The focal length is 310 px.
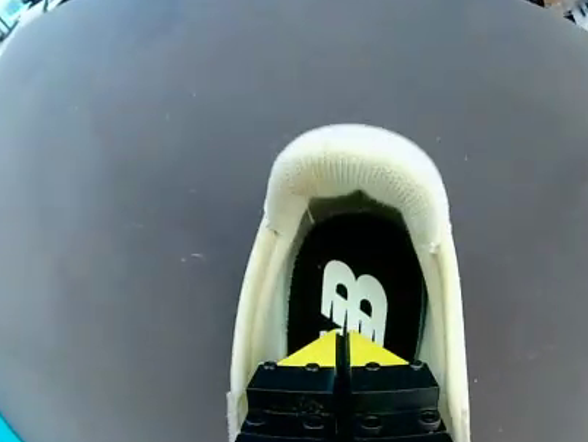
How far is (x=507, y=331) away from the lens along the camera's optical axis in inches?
5.91

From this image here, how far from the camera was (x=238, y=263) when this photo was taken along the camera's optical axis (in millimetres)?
188

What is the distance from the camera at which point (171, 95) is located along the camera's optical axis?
0.751ft

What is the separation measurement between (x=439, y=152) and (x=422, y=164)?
5.34 inches

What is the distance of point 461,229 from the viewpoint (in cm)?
17.0

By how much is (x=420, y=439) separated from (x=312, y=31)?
27.1 cm

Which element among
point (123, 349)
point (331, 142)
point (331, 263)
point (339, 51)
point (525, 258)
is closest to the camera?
point (331, 142)

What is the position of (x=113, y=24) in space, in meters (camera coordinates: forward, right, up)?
(0.282, -0.243, 0.241)

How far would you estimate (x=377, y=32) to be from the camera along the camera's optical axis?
0.21 meters

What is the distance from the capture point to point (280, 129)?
0.20 metres

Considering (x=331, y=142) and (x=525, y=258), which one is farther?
(x=525, y=258)

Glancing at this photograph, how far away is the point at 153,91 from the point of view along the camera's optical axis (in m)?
0.23

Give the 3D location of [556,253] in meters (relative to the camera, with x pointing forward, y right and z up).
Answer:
(0.154, 0.177, -0.024)

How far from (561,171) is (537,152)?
0.083 feet

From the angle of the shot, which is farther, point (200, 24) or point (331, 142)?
point (200, 24)

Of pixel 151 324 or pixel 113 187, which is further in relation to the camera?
pixel 113 187

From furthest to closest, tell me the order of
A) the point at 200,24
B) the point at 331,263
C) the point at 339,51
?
the point at 200,24, the point at 339,51, the point at 331,263

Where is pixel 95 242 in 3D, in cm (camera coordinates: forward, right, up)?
(21.0, -16.1, -1.8)

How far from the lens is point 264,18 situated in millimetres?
236

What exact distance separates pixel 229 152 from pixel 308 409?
0.564 feet

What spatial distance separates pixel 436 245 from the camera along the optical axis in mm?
76

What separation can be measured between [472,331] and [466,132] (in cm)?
13.5

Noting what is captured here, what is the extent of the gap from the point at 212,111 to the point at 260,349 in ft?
0.59
